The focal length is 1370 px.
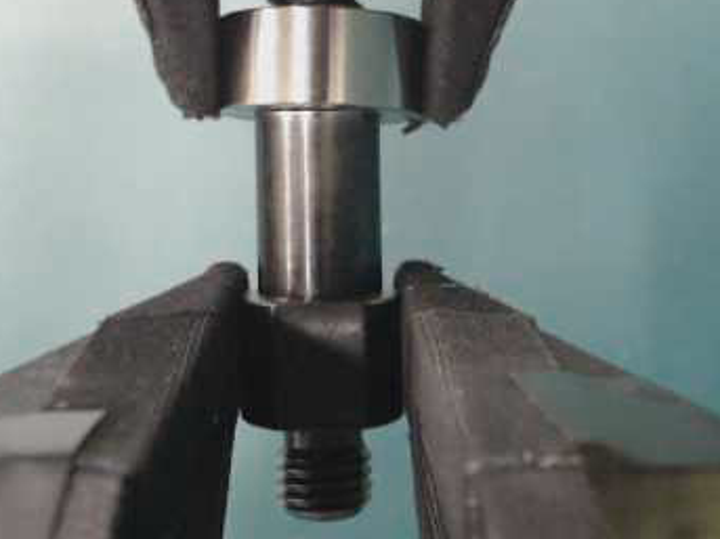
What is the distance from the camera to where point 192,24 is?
6.07 inches

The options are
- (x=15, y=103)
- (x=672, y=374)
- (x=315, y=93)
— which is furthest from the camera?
(x=15, y=103)

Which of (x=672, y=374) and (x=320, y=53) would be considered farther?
(x=672, y=374)

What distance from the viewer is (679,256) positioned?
0.261m

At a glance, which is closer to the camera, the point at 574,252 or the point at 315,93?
the point at 315,93

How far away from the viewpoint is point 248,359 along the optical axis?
0.155 m

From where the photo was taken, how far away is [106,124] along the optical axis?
0.284 metres

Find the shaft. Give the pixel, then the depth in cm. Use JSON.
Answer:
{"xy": [320, 208], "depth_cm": 15.4}

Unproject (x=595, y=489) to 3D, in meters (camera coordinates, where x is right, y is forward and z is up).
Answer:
(0.013, 0.074, -0.012)

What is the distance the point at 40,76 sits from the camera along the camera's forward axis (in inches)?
11.49

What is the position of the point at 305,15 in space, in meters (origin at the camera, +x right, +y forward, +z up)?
(-0.006, 0.152, 0.028)

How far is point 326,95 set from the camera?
0.152 m

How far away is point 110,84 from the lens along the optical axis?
0.289 m

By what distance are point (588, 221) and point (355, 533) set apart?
3.05 inches

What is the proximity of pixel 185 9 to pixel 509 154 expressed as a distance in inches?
5.18

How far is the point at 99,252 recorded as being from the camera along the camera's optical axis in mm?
268

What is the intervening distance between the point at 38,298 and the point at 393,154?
0.250 feet
